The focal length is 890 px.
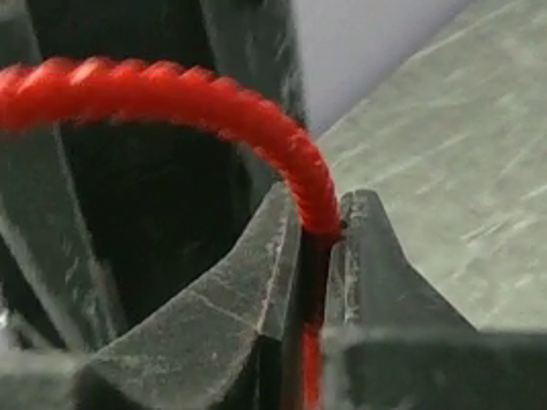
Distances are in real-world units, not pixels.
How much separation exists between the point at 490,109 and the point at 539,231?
14.0 centimetres

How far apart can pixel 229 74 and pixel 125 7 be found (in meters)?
0.028

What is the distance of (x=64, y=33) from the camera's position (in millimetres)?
198

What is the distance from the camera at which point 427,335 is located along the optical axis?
0.119 ft

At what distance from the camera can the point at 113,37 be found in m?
0.202

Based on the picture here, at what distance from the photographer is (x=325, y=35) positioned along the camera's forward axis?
0.797m

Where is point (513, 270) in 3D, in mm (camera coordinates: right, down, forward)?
(165, 45, 605)

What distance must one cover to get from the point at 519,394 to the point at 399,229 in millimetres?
665

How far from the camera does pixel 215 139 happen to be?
0.220 m

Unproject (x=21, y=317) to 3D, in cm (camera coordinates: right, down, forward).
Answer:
(-5.8, 2.5, 21.9)

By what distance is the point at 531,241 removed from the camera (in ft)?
2.002

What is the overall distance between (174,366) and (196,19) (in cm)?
13.6

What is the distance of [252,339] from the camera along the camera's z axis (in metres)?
0.086

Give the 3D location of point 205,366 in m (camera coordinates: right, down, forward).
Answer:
(-0.006, 0.014, 0.080)

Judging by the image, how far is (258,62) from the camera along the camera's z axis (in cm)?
19.9

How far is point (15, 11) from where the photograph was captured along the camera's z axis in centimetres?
18.6

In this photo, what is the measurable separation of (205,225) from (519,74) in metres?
0.544

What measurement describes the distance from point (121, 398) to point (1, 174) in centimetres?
15.6
